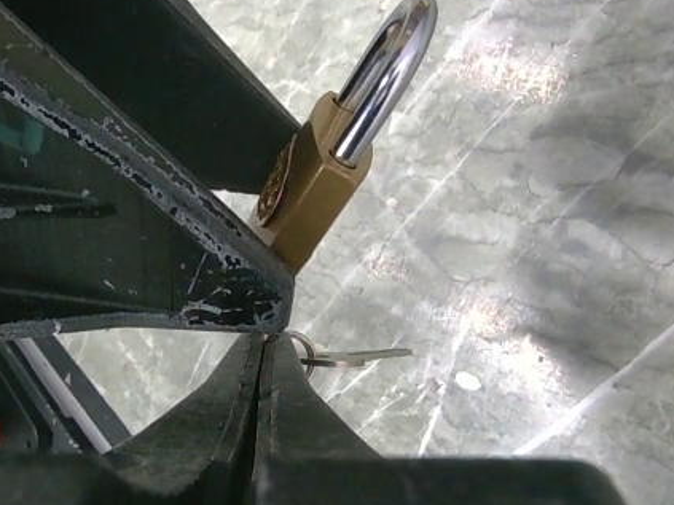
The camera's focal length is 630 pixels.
Depth of the padlock located at (x=314, y=187) from the viewer (mm)? No need to be exact. Don't use digits. one hundred millimetres
Tell me the distance between the camera and the slim metal key located at (x=370, y=356). Answer in mm. No need to be exact. Don't use digits. two hundred twenty-two millimetres
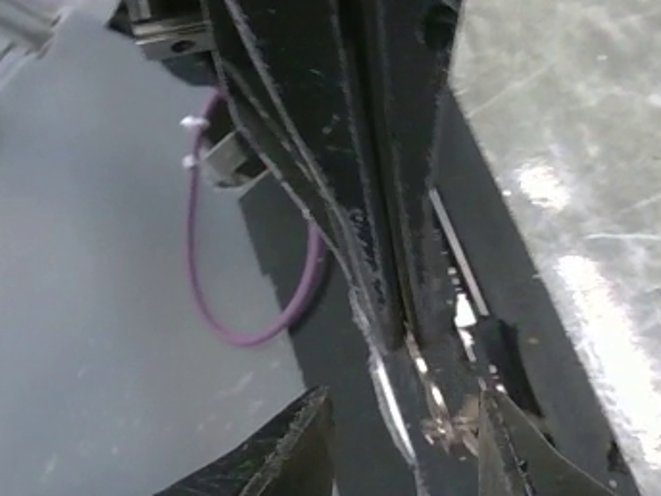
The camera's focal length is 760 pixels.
Depth of the point at (x=183, y=91) from the viewer (mm)? No need to be exact. Don't use digits. six hundred twelve millimetres
Tell me the distance between the camera and the point at (x=552, y=420). Answer in mm. No need to be exact. Don't use digits. three hundred sixty-four millimetres
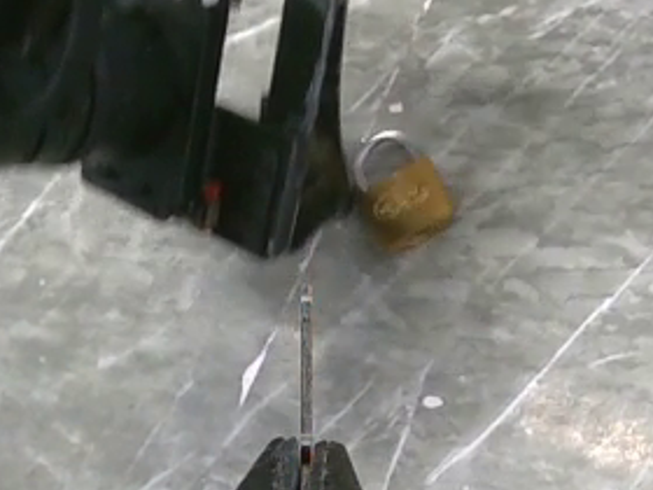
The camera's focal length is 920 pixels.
Depth of the point at (x=574, y=248) from the viewer (mm)? No need to be exact. Don't use digits. three hundred sixty-six millimetres
Tell me the distance between the camera and the small brass padlock located at (x=404, y=194). Answer in mm. No need to be exact. Don't use digits. three hundred ninety-five millimetres
